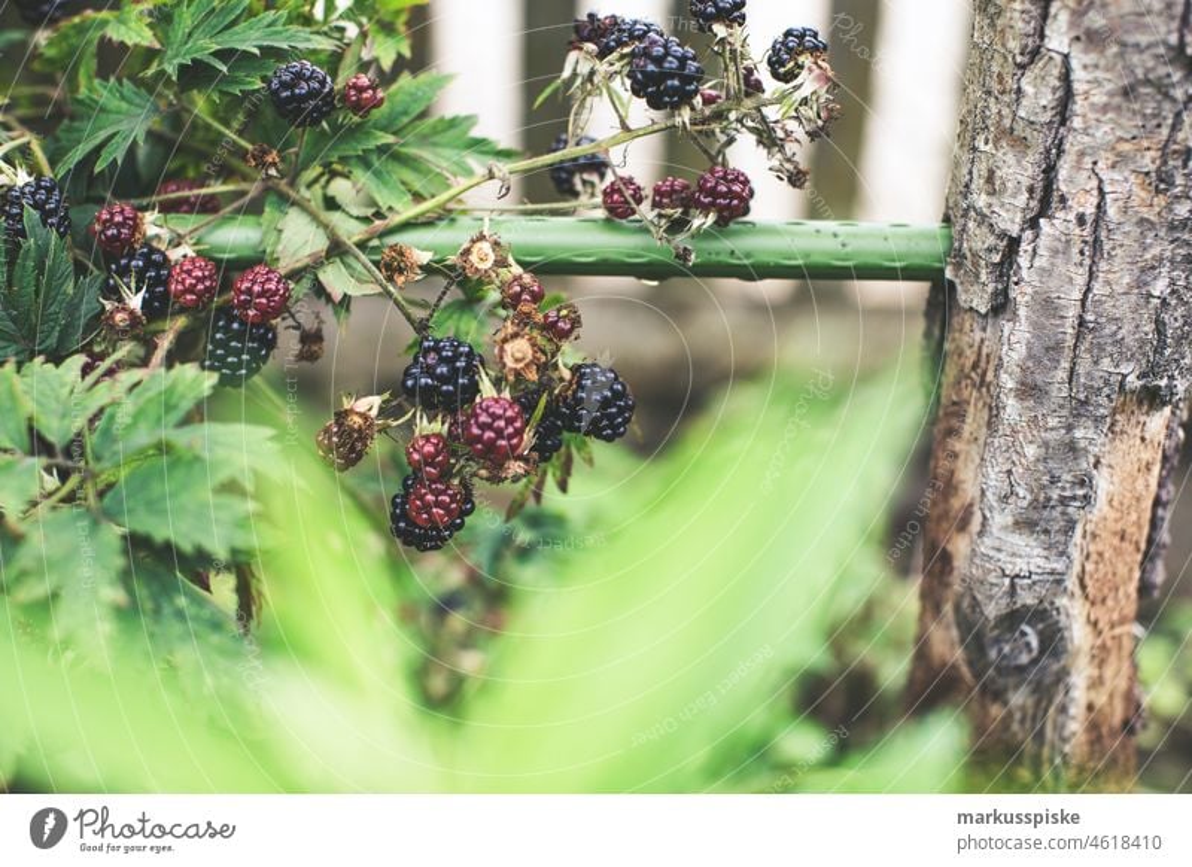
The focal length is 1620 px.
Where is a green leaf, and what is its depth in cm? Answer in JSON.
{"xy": [184, 505], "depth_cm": 40.9}
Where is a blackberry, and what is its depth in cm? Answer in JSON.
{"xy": [417, 531], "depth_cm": 43.5}
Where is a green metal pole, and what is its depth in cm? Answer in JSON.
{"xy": [653, 258], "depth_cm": 46.0}
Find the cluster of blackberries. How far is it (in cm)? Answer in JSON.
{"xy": [684, 195], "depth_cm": 46.0}
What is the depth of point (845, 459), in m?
0.606
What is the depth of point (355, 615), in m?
0.587
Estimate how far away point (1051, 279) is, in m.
0.449
